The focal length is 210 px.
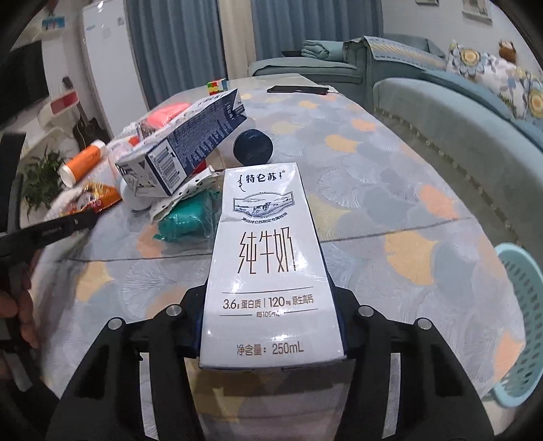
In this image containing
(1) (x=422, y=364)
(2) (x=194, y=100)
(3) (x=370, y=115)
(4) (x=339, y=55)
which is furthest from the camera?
(4) (x=339, y=55)

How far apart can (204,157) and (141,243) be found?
0.092 meters

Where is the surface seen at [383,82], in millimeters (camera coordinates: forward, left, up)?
(828, -605, 747)

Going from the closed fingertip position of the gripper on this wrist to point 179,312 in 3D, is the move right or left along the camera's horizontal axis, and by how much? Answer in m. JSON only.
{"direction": "left", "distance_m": 0.038}

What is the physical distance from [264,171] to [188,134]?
0.225 ft

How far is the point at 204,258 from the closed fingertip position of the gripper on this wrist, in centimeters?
5.1

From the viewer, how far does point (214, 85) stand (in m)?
0.586

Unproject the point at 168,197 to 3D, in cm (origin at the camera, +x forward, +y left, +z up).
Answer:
(13.5, 7.3, 1.6)

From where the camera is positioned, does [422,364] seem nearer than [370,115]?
Yes

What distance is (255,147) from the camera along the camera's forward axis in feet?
0.654

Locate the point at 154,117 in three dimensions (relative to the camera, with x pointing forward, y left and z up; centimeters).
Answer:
(17.5, 12.3, 10.8)

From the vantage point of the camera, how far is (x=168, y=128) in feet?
0.468

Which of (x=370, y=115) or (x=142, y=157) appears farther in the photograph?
(x=370, y=115)

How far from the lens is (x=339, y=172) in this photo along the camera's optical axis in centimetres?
19.9

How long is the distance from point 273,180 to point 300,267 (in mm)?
67

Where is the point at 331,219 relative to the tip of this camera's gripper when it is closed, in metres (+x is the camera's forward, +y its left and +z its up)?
(0.027, -0.044, 0.037)

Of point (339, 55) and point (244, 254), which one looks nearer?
point (244, 254)

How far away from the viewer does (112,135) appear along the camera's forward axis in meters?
1.446

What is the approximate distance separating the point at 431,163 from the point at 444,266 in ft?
2.777

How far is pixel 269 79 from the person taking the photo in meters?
0.748

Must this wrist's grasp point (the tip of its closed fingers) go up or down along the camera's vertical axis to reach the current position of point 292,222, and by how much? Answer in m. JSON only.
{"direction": "up", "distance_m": 0.036}

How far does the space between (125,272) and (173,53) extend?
2349 millimetres

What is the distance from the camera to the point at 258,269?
0.092 meters

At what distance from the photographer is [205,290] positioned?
89 millimetres

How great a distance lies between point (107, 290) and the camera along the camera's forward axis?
123mm

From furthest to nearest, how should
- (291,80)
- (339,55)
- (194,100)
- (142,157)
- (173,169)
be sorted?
(339,55) > (291,80) > (194,100) > (173,169) > (142,157)
